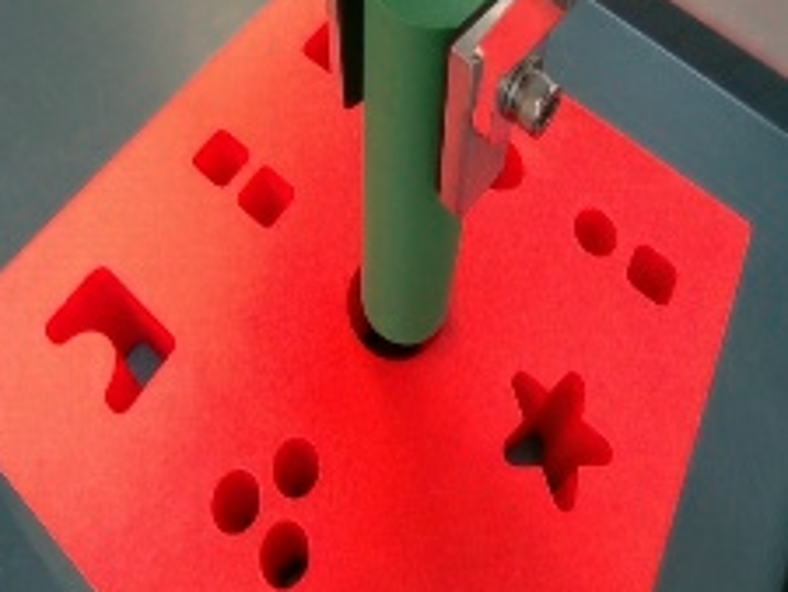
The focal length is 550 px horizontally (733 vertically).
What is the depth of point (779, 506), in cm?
23.2
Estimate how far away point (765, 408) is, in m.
0.251
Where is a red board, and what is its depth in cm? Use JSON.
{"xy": [281, 499], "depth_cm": 17.3}
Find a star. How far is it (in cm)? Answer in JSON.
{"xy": [555, 436], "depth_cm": 21.8}
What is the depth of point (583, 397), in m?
0.195
